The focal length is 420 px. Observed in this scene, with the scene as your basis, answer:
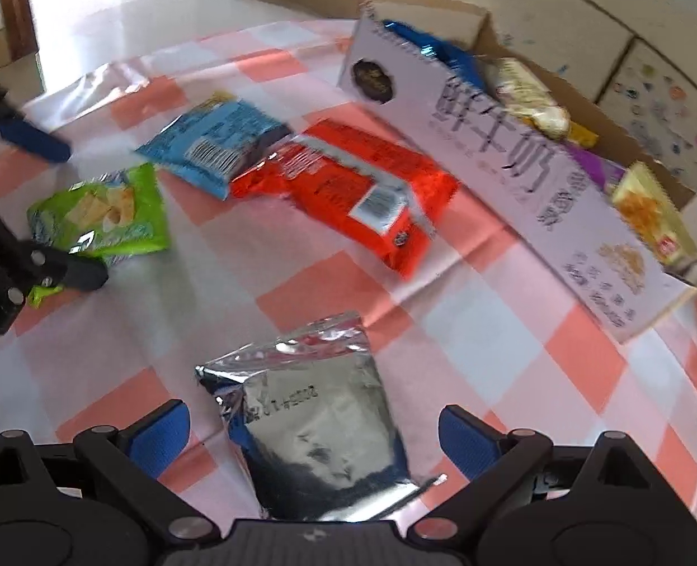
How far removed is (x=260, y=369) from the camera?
0.127m

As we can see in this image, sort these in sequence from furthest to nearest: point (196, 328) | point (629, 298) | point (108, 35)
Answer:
point (108, 35) → point (629, 298) → point (196, 328)

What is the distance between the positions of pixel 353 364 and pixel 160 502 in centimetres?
8.2

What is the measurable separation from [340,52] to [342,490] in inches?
14.97

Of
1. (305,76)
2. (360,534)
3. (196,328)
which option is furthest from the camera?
(305,76)

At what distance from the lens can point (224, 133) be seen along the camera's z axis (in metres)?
0.227

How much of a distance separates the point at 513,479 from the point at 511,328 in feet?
0.513

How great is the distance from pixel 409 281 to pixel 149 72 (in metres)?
0.272

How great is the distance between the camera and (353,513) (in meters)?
0.111

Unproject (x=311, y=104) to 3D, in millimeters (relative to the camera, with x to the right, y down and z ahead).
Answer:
(-26, -136, 294)

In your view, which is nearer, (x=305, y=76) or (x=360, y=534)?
(x=360, y=534)

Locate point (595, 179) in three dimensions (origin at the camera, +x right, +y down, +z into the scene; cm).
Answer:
(16.4, -7.0, 23.5)

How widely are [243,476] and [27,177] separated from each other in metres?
0.234

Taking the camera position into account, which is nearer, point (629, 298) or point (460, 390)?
point (460, 390)

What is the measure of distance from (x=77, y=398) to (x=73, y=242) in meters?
0.079

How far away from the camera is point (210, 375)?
0.435 feet

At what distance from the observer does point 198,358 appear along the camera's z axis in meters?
0.171

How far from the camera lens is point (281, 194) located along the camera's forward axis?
21.5cm

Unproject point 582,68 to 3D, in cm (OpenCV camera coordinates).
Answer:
(23.7, -21.7, 32.8)

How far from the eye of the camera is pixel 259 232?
0.215 metres

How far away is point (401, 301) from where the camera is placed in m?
0.208

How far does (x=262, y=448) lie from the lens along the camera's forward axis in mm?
115

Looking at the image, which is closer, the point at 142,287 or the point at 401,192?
the point at 142,287
